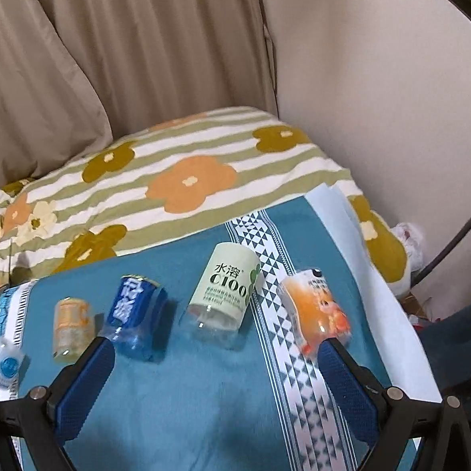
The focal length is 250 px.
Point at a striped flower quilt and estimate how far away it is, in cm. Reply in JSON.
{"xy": [173, 178], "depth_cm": 77.3}
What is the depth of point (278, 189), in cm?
64.0
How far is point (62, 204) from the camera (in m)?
0.85
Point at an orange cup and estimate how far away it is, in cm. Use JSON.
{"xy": [317, 313], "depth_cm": 21.9}
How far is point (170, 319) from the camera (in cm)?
30.5
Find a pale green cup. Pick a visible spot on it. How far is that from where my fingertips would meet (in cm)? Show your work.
Where the fingertips would meet: pixel (215, 338), depth ~ 12.9 cm
Pale green cup: pixel (223, 296), depth ~ 24.4 cm
Forward = object depth - fingertip depth = 24.4 - 12.9 = 11.5 cm
Right of the fingertips ~ 0.8 cm
Down from the fingertips ~ -1.1 cm
Distance = sqrt(forward**2 + right**2 + down**2) = sqrt(11.5**2 + 0.8**2 + (-1.1)**2) = 11.6 cm
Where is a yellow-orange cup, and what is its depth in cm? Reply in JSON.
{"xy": [71, 330], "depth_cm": 25.7}
